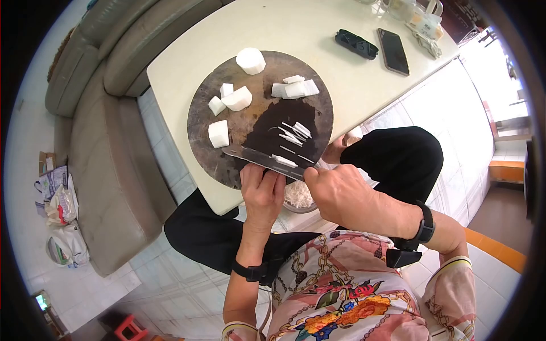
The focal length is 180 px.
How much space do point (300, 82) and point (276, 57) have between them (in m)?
0.090

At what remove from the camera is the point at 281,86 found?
1.020ft

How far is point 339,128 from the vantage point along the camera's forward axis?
347 millimetres

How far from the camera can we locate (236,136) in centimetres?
33.7

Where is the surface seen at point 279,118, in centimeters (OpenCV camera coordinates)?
(1.5, -11.8, 32.2)

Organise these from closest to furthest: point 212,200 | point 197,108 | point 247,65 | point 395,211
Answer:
point 395,211, point 247,65, point 197,108, point 212,200

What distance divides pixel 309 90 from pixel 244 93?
12.4 cm

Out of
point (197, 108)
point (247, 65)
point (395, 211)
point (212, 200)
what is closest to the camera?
point (395, 211)

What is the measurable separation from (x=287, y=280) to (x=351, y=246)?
16.1 centimetres

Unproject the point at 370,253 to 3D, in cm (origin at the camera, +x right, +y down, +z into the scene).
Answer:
(21.1, 15.6, 30.6)

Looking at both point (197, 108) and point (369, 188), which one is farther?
point (197, 108)

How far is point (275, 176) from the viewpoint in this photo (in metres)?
0.294

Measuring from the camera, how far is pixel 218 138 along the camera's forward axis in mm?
322

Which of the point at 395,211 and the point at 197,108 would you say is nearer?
the point at 395,211

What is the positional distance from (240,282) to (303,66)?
1.504 feet

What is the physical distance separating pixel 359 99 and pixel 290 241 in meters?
0.394

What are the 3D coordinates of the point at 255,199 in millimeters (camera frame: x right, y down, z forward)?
(-25, 30, 275)

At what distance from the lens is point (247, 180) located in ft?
0.962

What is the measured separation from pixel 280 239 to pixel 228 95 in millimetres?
379

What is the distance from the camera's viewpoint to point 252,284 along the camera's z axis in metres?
0.311

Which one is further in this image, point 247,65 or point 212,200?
point 212,200

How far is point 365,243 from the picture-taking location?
326 millimetres

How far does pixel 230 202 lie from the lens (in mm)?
388
